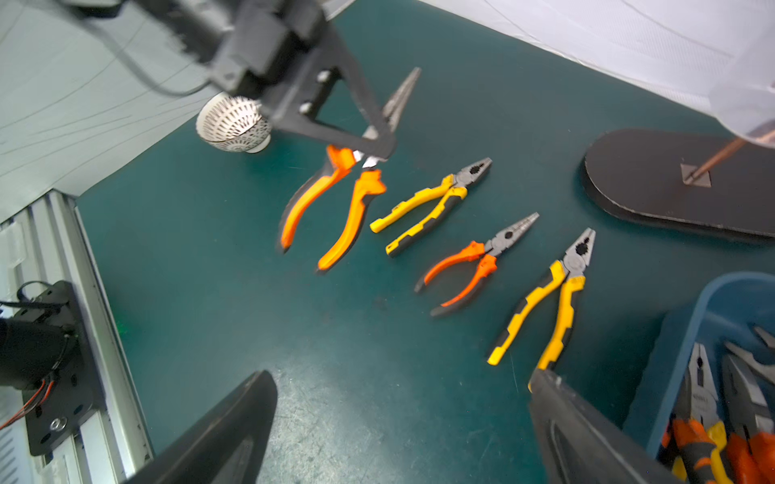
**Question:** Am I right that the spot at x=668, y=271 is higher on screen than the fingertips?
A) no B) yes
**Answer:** B

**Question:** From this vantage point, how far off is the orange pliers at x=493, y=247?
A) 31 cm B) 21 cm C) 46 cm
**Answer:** A

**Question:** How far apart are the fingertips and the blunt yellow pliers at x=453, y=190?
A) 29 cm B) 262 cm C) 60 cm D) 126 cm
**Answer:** A

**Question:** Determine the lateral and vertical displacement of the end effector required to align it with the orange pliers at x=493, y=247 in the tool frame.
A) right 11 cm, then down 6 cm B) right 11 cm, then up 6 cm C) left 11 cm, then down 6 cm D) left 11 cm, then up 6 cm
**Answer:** A

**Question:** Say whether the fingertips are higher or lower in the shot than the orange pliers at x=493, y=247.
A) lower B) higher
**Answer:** A

